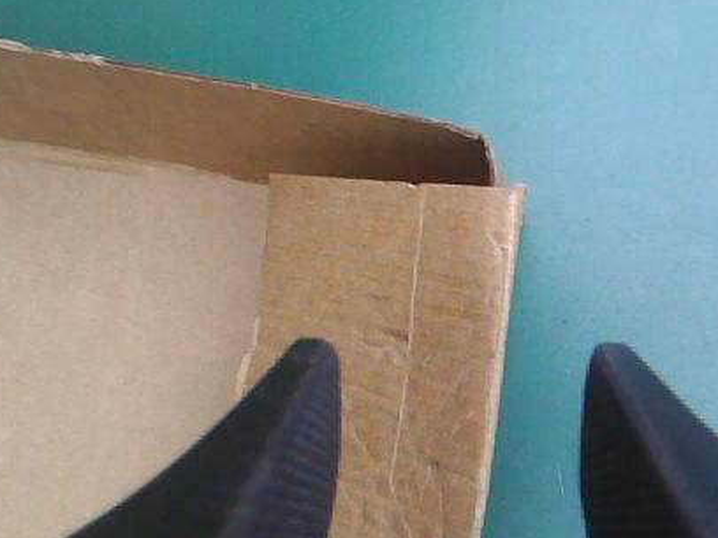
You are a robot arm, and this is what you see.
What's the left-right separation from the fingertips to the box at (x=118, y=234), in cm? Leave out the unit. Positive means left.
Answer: 13.3
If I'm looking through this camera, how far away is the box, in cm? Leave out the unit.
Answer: 34.5
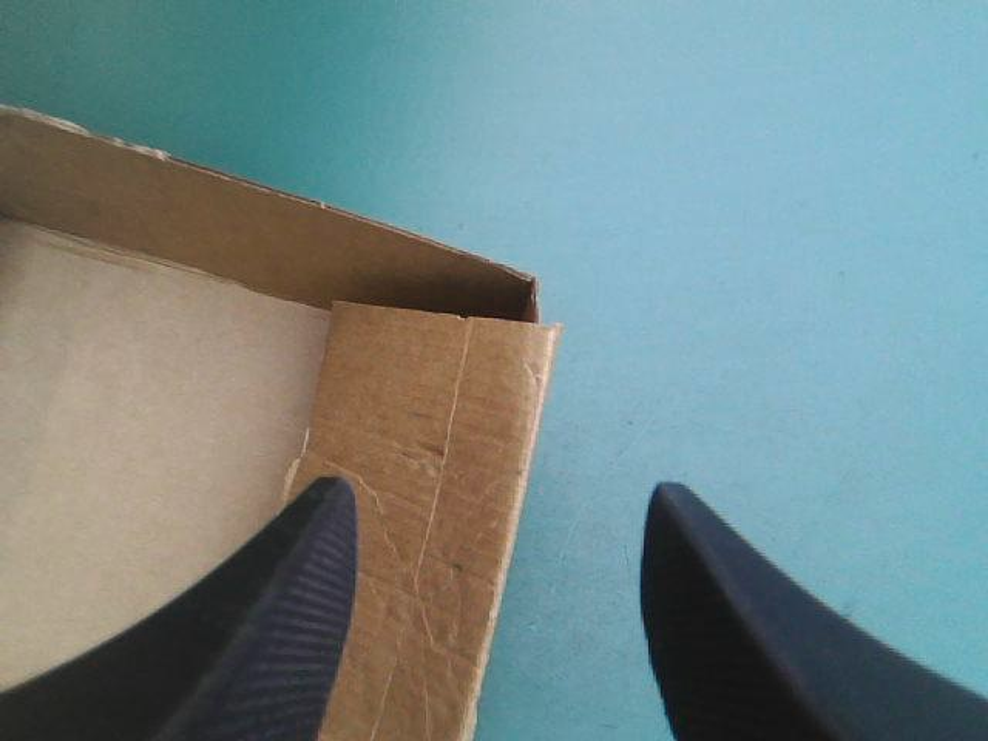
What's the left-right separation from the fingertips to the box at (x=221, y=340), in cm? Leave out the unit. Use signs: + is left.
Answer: 11.0
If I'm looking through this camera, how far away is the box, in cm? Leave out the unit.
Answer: 30.4
